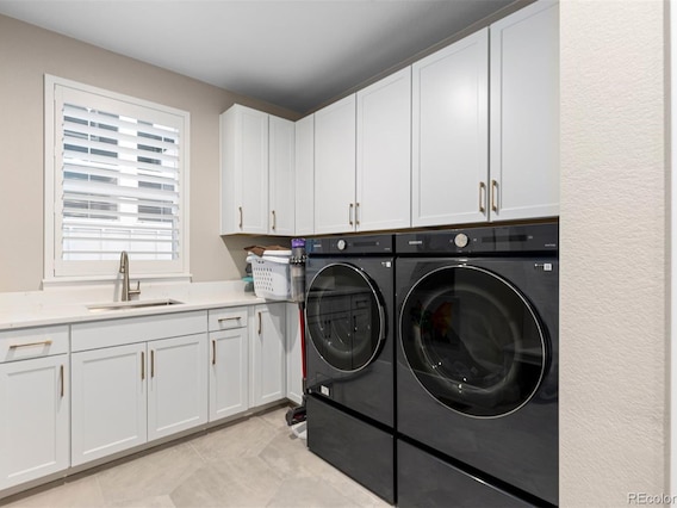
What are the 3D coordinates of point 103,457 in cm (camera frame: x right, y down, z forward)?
(-131, 113, 197)

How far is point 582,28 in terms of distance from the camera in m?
0.80

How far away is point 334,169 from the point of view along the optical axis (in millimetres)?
2749

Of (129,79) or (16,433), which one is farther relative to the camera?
(129,79)

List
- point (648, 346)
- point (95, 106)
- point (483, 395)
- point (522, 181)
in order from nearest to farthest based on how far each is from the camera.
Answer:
point (648, 346)
point (483, 395)
point (522, 181)
point (95, 106)

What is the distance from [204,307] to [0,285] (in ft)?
3.73

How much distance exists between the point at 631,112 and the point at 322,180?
7.39 feet

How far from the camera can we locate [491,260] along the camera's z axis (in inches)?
57.6

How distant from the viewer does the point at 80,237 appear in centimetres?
231

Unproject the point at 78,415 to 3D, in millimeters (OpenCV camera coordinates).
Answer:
(-1386, 858, 1875)

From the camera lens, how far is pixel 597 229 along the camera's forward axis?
0.77 metres

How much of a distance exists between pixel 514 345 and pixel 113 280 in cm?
244

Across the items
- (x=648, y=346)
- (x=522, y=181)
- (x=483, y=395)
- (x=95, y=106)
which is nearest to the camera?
(x=648, y=346)

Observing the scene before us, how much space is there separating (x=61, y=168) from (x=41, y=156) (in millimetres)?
118

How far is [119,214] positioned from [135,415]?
52.2 inches

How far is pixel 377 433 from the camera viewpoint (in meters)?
1.84

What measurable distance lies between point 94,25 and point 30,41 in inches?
15.6

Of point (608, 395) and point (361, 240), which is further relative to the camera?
point (361, 240)

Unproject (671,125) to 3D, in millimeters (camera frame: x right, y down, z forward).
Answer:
(604, -233, 688)

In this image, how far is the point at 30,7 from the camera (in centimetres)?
199

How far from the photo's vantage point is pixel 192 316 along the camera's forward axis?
232 centimetres

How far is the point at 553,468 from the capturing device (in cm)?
129

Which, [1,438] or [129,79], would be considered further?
[129,79]
